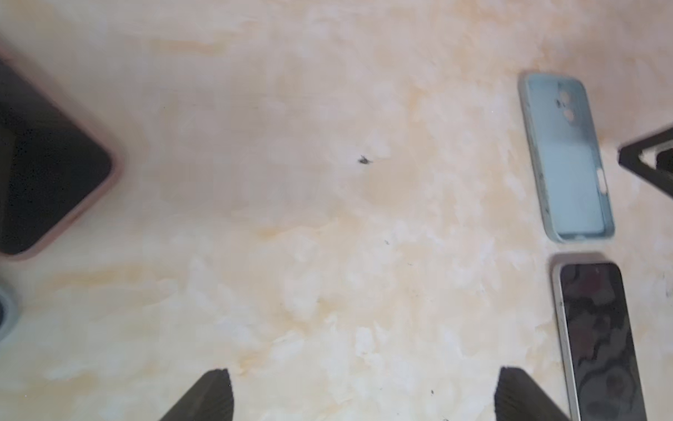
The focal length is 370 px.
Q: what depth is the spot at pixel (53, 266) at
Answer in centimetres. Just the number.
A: 21.8
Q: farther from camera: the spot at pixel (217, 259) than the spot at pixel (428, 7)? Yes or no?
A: no
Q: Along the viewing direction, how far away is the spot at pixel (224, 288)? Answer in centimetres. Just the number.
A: 23.9
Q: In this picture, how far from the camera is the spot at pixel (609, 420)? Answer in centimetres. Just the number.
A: 29.1
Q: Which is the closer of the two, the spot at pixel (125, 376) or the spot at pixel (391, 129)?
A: spot at pixel (125, 376)
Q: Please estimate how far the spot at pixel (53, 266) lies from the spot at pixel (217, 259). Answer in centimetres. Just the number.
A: 8.4
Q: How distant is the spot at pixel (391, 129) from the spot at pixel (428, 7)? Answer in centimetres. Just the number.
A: 12.4
